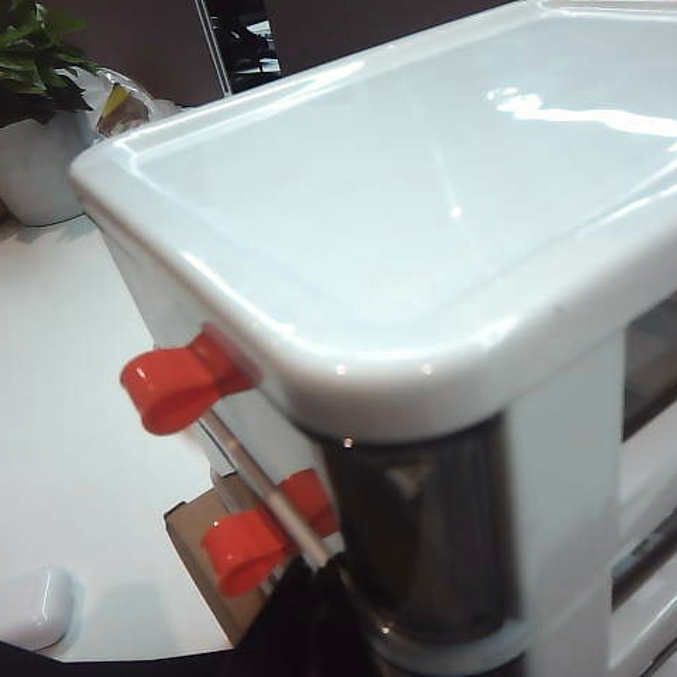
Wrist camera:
The axial distance from the jaws to the earphone case @ (31, 608) is 14cm.
The earphone case @ (31, 608) is positioned to the gripper's left.
